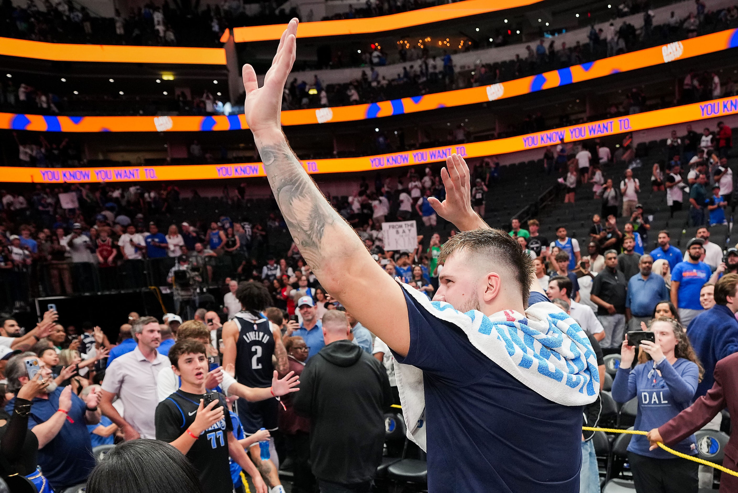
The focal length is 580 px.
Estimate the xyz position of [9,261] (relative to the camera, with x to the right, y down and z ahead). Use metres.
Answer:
(-7.88, 0.32, 12.69)

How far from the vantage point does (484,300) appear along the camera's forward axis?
1.58 meters

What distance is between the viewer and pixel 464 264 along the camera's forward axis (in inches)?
63.2

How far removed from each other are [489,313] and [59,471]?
3.73m

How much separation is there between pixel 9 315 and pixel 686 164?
54.3ft

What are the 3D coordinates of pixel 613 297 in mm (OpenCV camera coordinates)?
(3430, 712, 8125)

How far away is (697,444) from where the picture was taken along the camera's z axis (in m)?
4.25

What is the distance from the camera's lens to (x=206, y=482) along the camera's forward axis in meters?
3.41

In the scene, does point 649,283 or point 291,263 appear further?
point 291,263

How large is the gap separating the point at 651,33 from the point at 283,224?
1519 cm

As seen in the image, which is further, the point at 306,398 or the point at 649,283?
the point at 649,283

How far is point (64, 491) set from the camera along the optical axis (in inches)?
155

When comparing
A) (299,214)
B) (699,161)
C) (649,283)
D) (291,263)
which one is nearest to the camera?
(299,214)

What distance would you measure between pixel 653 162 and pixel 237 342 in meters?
16.7

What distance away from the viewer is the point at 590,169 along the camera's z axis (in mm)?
18766

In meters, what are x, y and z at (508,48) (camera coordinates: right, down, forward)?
(6.52, -9.27, 27.12)

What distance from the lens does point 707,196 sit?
1219cm

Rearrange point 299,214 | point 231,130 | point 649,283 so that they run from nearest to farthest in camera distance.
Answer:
point 299,214
point 649,283
point 231,130

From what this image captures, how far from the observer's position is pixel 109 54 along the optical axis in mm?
25453

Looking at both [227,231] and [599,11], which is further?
[599,11]

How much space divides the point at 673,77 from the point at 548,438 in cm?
2544

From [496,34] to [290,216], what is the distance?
30.8 meters

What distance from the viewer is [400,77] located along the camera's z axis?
27.2 m
